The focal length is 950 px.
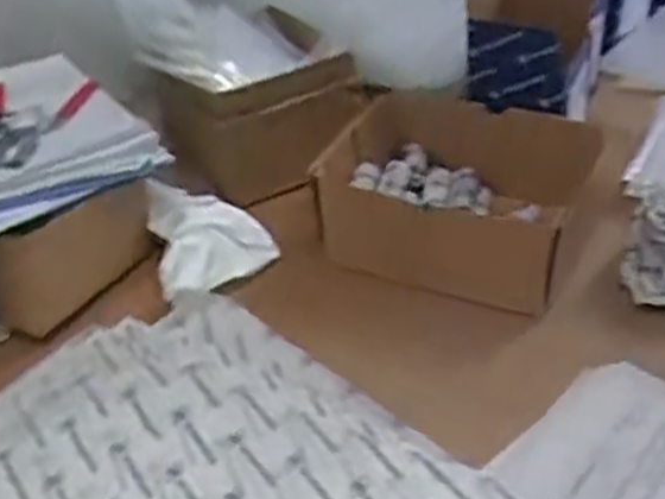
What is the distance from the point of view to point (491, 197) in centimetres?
81.6

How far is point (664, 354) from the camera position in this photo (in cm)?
71.2

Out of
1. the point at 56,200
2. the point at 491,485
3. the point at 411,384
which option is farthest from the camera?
the point at 411,384

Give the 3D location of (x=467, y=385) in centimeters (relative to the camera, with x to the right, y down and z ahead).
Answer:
(11.3, 11.4, 80.0)

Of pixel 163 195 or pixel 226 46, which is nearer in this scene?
pixel 163 195

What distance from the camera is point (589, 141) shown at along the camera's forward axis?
840mm

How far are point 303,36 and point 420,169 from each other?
20.7cm

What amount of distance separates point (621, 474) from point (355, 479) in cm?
16.9

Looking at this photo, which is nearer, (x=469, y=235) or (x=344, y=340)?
(x=469, y=235)

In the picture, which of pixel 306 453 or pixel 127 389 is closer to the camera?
pixel 306 453

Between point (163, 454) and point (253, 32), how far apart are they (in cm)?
49.3

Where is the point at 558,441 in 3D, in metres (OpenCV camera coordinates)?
(0.146, 0.124, 0.617)

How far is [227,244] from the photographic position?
0.85 meters

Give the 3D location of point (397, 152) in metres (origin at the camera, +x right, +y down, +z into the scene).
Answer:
(0.058, -0.087, 0.848)

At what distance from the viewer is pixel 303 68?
0.90m

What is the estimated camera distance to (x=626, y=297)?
0.75 meters

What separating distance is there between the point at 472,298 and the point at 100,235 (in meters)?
0.30

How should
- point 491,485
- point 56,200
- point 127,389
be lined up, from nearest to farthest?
point 491,485, point 127,389, point 56,200

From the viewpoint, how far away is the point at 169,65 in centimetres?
87.2

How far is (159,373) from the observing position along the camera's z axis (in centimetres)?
68.5

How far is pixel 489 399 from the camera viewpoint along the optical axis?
79.3 centimetres

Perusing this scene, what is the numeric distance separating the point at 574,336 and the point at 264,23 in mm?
443

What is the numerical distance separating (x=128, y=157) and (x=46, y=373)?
7.70 inches
